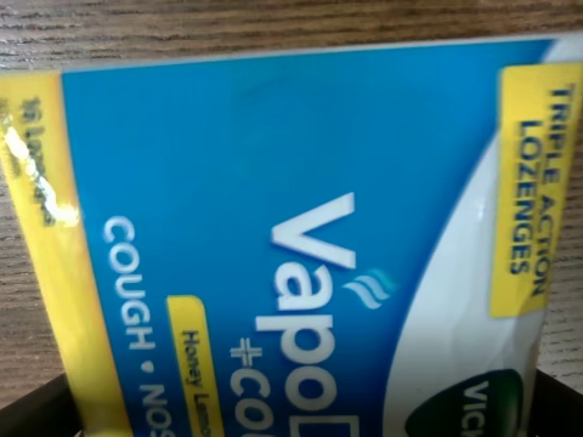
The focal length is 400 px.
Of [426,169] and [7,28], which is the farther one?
[7,28]

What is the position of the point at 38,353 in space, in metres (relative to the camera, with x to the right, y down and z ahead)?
(-0.066, 0.035, 0.106)

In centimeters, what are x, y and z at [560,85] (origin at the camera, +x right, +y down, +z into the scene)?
(3.3, -1.6, 4.6)

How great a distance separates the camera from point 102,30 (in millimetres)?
81

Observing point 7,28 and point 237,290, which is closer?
point 237,290

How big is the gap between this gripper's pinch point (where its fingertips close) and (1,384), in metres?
0.085

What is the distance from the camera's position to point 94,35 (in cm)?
8.1

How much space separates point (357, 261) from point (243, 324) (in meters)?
0.019

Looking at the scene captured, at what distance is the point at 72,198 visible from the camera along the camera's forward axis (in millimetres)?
55

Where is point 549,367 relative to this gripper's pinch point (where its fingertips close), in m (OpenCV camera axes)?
(0.061, 0.004, 0.002)

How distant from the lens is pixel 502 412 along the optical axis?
0.195ft

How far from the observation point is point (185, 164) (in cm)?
5.3

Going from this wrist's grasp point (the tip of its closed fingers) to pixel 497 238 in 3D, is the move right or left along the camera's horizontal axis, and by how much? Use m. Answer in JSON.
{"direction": "right", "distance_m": 0.022}

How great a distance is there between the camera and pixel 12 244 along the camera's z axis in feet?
0.318

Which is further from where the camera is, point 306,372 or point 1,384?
point 1,384

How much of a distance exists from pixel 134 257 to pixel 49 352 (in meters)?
0.070

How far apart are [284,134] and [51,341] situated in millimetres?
91

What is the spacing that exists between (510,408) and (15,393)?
0.122 m

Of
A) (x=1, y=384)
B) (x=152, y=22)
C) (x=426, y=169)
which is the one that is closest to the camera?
(x=426, y=169)

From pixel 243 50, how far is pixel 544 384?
85 mm

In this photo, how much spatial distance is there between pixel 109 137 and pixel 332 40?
0.047 meters

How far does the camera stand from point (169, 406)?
0.064 meters

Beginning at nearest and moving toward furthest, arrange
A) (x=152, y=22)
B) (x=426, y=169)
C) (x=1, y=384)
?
(x=426, y=169), (x=152, y=22), (x=1, y=384)

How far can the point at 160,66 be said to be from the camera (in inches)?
1.97

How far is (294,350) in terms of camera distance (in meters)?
0.059

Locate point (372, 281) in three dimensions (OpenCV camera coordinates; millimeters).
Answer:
(11, 9, 55)
